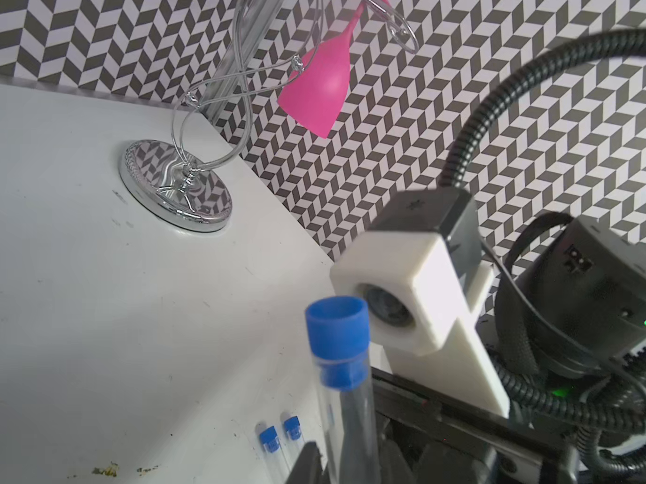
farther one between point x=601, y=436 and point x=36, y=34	point x=36, y=34
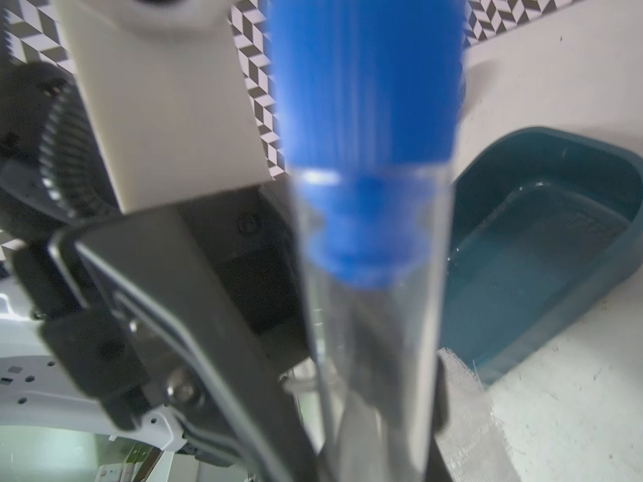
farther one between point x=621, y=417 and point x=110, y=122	point x=621, y=417
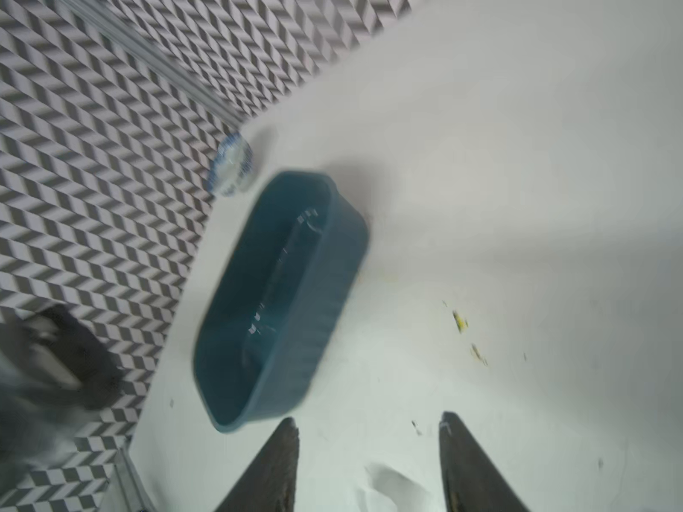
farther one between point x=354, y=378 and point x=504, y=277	point x=354, y=378
